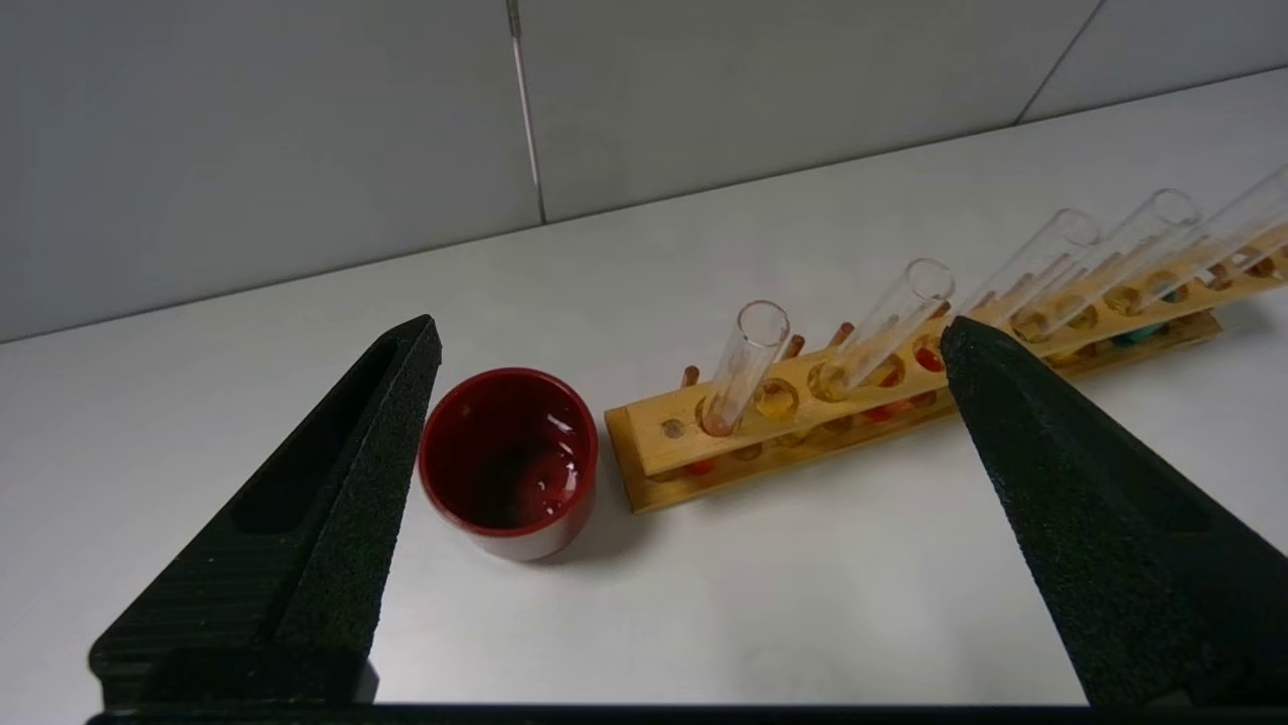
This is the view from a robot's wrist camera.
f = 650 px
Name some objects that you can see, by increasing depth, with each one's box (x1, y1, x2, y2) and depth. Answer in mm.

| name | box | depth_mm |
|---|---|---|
| clear glass test tube | [809, 258, 955, 402] | 235 |
| clear glass test tube | [962, 208, 1102, 326] | 240 |
| clear glass test tube | [1011, 189, 1201, 342] | 253 |
| wooden test tube rack | [605, 273, 1288, 514] | 299 |
| clear glass test tube | [1119, 165, 1288, 315] | 316 |
| red cup | [419, 368, 598, 561] | 368 |

